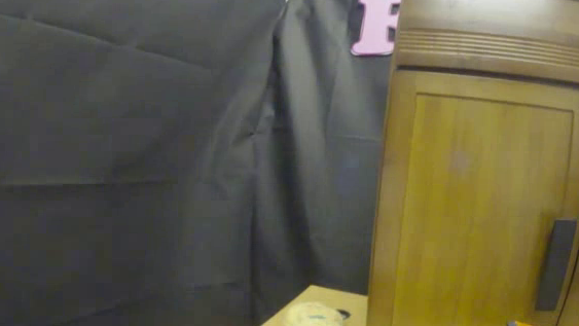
What's the camera depth reading for the shoe cabinet at (547,201)? No need to be exact. Answer: 0.39 m
What is the direct line distance between pixel (551,138) and pixel (540,20)? No need to be exact. Answer: 0.24 m
Less than 0.6 m between the lens and pixel (502,145)? Write 1 for yes and 0 for no. Answer: 1
Give me the range from the camera to pixel (551,138). No need to be exact. Answer: 0.39 m
Let me know the depth of pixel (571,53). No need to be exact. Answer: 0.37 m
Report the depth value at pixel (436,146). No need to be exact. Answer: 0.47 m
Find the distance between pixel (396,251) and the camera. No need to be exact. Answer: 0.50 m
